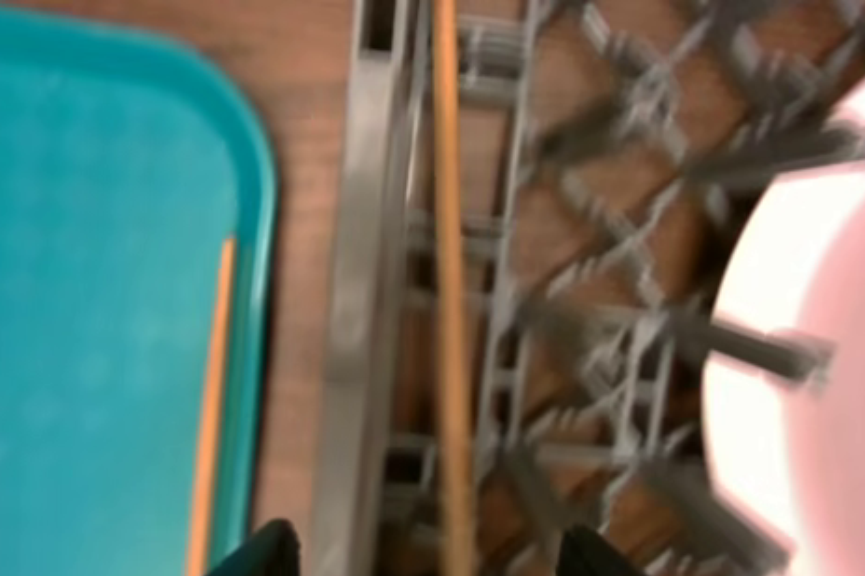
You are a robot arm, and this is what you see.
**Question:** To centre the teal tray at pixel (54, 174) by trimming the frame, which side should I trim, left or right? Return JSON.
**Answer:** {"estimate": "right"}

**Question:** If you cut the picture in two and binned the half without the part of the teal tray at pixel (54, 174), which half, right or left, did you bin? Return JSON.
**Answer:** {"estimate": "right"}

